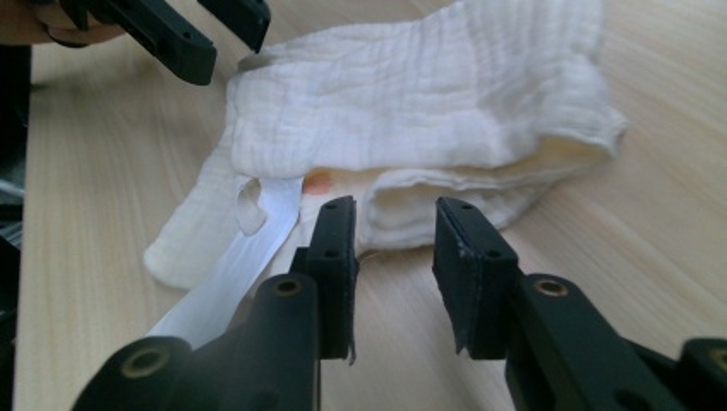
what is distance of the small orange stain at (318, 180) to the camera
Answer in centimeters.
Around 14.3 centimeters.
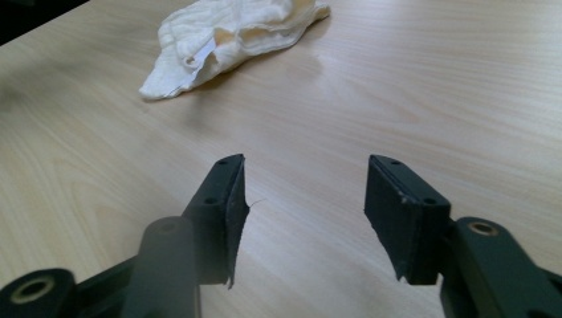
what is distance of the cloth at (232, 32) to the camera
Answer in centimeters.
Around 26.8 centimeters.
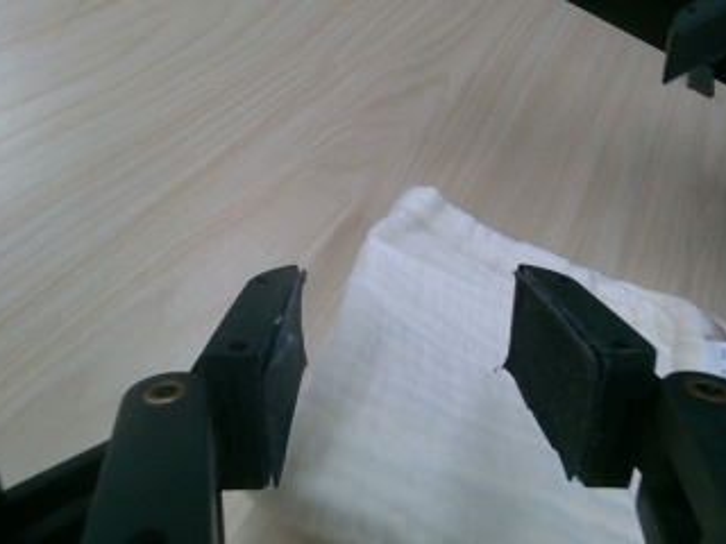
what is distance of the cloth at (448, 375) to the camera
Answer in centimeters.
Around 16.4 centimeters.
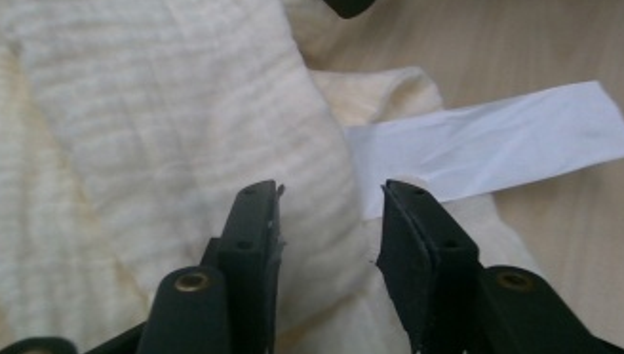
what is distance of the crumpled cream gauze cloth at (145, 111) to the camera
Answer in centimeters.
Around 10.9 centimeters.
